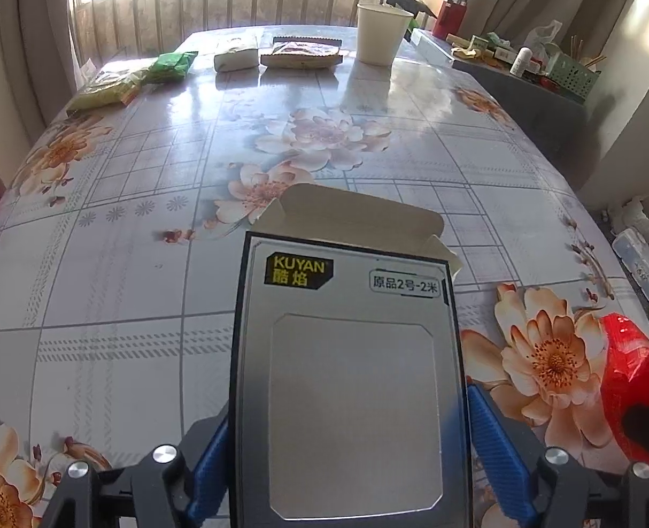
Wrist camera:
### Estimate, in the real 3D scene, the distance from the spot at x=309, y=215 to the brown packet near x=300, y=54.
A) 314 millimeters
B) 217 millimeters
A) 314 millimeters

### What's the 3D distance the spot at x=588, y=76 to the spot at x=205, y=135?
A) 1224 millimeters
B) 569 millimeters
C) 835 millimeters
A) 1224 millimeters

### i need the depth for the white packet near x=236, y=58
A) 332 millimeters
B) 542 millimeters
A) 332 millimeters

### Work out how much farther the white paper cup near x=380, y=32 lies from the camera than the spot at x=309, y=215 does.
A) 335 millimeters
B) 211 millimeters
B) 211 millimeters

### depth of the spot at x=588, y=76
A) 716 millimeters
B) 503 millimeters
A) 716 millimeters

### If you stretched a string from the green packet near x=172, y=66 straight to the white packet near x=236, y=58, how long would it be?
A) 36 millimeters
B) 173 millimeters
C) 17 millimeters
D) 79 millimeters
D) 79 millimeters

### Work out how far the spot at x=428, y=145 is from the camera's viewpoint.
A) 541 millimeters
B) 1093 millimeters
C) 268 millimeters
C) 268 millimeters

### Estimate depth: the spot at x=211, y=238.
A) 186 millimeters
B) 116 millimeters
C) 72 millimeters
D) 45 millimeters
A) 186 millimeters

